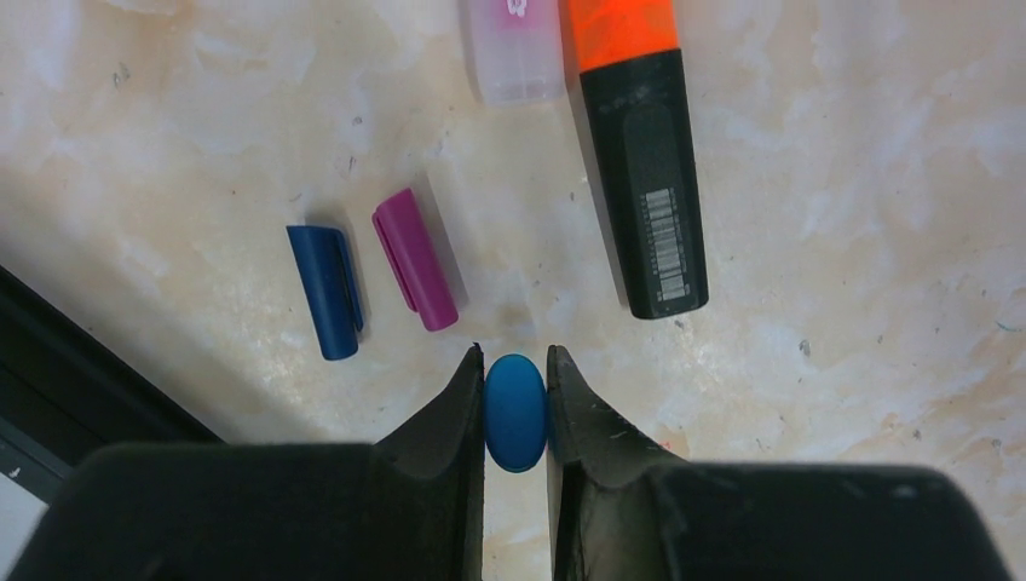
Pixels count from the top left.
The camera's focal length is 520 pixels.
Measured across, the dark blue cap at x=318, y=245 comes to 0.014 meters.
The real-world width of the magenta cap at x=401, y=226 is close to 0.013 meters.
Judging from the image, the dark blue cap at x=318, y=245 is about 0.040 meters long.
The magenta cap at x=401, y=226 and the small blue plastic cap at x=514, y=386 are 0.060 meters apart.
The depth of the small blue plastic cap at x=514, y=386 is 0.117 meters.
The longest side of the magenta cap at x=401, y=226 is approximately 0.041 meters.
